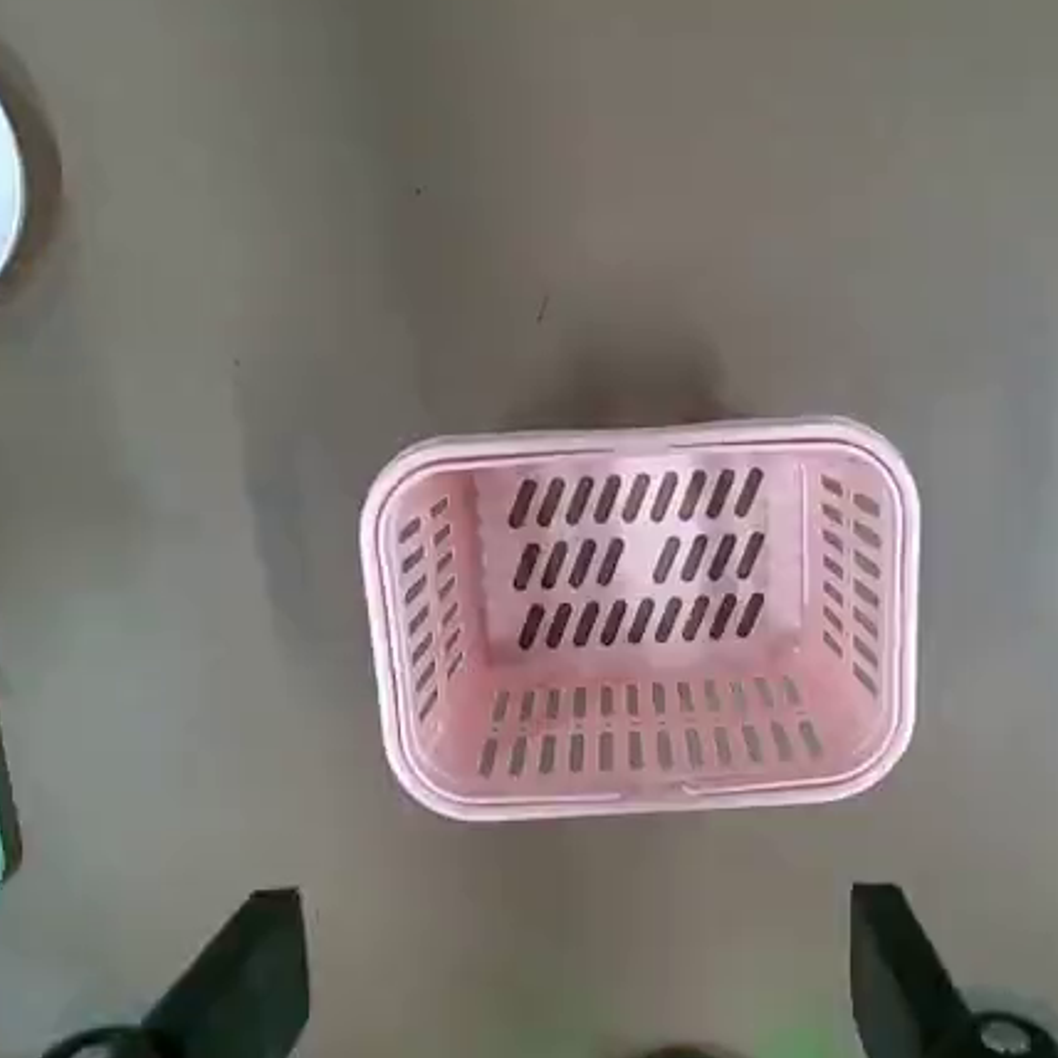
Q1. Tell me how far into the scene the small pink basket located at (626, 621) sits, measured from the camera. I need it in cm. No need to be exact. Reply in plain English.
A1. The small pink basket located at (626, 621) lies at roughly 64 cm from the camera.

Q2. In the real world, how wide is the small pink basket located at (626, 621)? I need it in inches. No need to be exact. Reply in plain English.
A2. The span of the small pink basket located at (626, 621) from edge to edge is 11 in.

